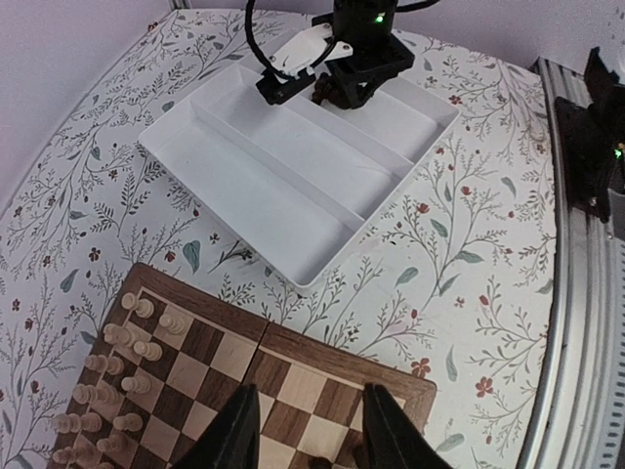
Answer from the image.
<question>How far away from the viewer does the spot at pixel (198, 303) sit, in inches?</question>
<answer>The spot at pixel (198, 303) sits about 10.4 in away.</answer>
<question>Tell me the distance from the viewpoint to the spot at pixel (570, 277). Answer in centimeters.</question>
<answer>Looks like 27.4 cm.</answer>
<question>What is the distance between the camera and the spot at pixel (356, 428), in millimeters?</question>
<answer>Maybe 216 mm.</answer>
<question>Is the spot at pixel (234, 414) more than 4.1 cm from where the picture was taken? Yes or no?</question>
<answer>Yes</answer>
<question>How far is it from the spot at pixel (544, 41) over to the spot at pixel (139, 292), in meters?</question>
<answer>Roughly 0.688 m.</answer>
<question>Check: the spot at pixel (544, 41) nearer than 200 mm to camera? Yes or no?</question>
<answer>No</answer>
